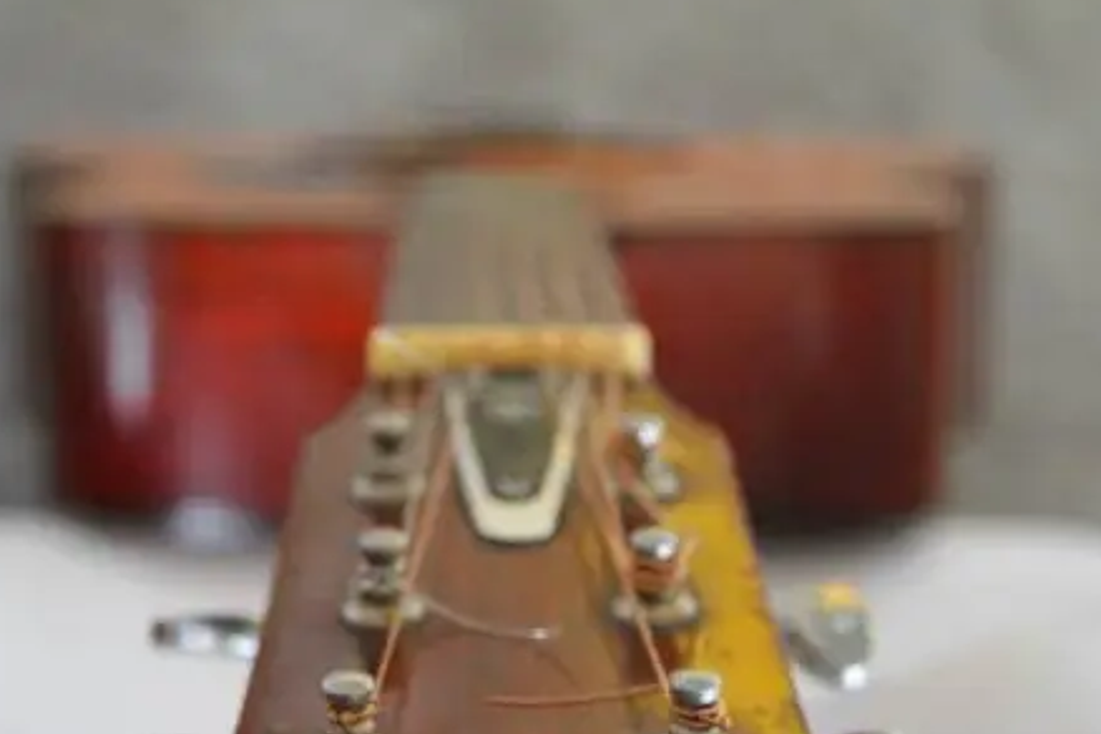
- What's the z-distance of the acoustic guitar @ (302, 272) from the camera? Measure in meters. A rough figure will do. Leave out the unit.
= 1.5
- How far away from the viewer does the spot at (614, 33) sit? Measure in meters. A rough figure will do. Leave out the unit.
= 1.8
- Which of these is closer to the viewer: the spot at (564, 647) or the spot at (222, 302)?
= spot at (564, 647)
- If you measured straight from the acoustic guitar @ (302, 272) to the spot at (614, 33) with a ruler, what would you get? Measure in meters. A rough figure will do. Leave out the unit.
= 0.3
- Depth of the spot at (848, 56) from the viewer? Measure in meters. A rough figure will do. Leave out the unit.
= 1.8
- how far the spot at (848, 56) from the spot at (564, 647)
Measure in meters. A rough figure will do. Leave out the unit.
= 0.9
